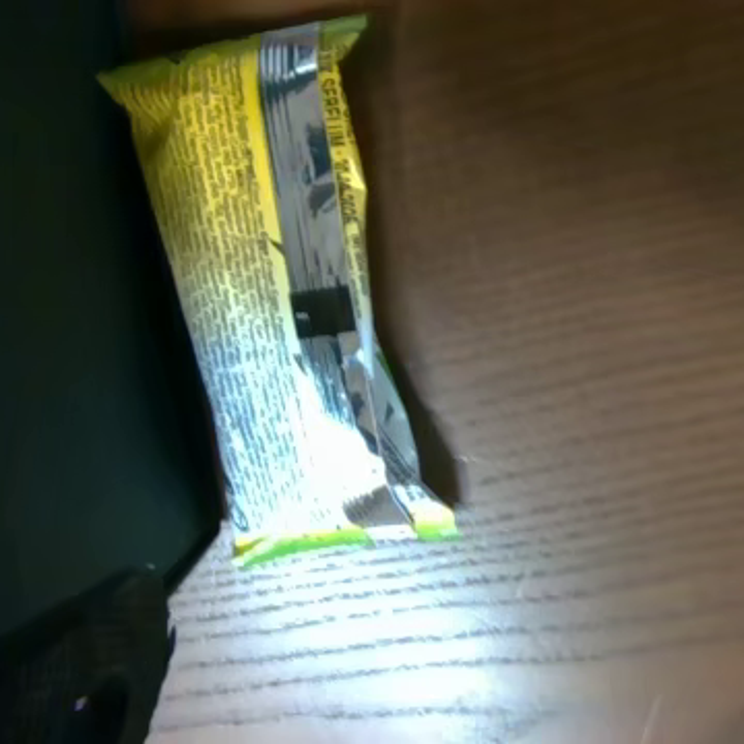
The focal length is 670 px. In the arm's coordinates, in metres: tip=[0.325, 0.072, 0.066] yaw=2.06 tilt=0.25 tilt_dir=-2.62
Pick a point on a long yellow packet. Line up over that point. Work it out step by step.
Long yellow packet: pixel (242, 137)
Spot straight below the gripper: (472, 449)
Gap right in the image ≈ -0.048 m
Gap up in the image ≈ 0.073 m
Image right, in the arm's axes = (cos(yaw), sin(yaw)) = (cos(2.06), sin(2.06)) = (-0.470, 0.883)
Image up, in the arm's axes = (-sin(yaw), cos(yaw)) = (-0.883, -0.470)
Move = gap right × image right + gap up × image up = -0.048 × (-0.470, 0.883) + 0.073 × (-0.883, -0.470) = (-0.042, -0.077) m
Target = tip + move = (0.325, 0.072) + (-0.042, -0.077) = (0.283, -0.005) m
Length of the move = √((-0.042)² + (-0.077)²) = 0.088 m
Lined up already (within 0.02 m)? 0.088 ≥ 0.02, so no
